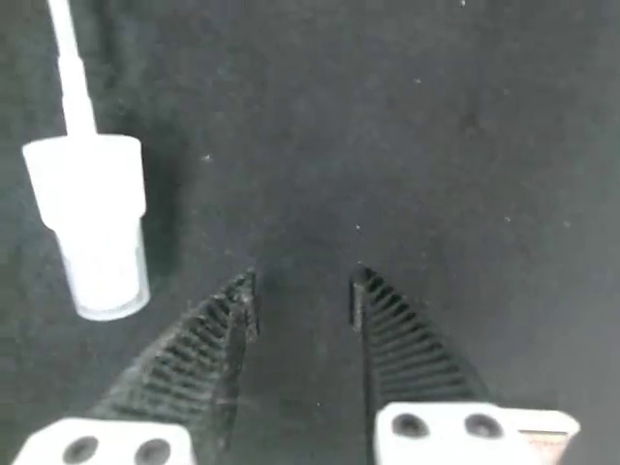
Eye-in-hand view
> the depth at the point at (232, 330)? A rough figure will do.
Approximately 4 inches.
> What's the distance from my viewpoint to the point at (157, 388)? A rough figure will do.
Approximately 4 inches.
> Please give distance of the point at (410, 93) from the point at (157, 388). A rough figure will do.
Approximately 5 inches.
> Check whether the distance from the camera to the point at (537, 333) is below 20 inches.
Yep.
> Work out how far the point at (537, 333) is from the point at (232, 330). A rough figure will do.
Approximately 6 inches.
